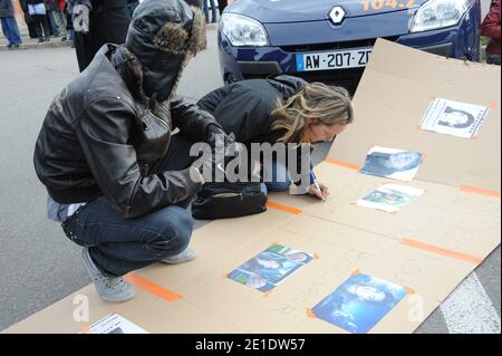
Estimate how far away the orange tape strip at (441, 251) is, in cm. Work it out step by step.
Edges: (400, 240), (482, 261)
Actual span: about 30.1 cm
Span in the image = sqrt((482 - 400)^2 + (261 - 240)^2) = 85 px
Focal length: about 560 px
Distance = focal length * actual span / span in the image = 560 * 30.1 / 85 = 198.3 cm
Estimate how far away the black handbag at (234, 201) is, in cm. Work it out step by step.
Edges: (192, 202), (267, 200)
Actual span: about 31.8 cm
Span in the image = sqrt((267 - 192)^2 + (202 - 200)^2) = 75 px
Distance = focal length * actual span / span in the image = 560 * 31.8 / 75 = 237.4 cm
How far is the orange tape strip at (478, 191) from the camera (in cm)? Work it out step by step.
Edges: (460, 188), (500, 194)
Actual span: about 17.6 cm
Span in the image = sqrt((500 - 460)^2 + (194 - 188)^2) = 40 px
Distance = focal length * actual span / span in the image = 560 * 17.6 / 40 = 246.4 cm
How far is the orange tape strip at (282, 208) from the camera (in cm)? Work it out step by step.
Edges: (267, 203), (301, 212)
Actual span: about 15.5 cm
Span in the image = sqrt((301 - 267)^2 + (212 - 203)^2) = 35 px
Distance = focal length * actual span / span in the image = 560 * 15.5 / 35 = 248.0 cm
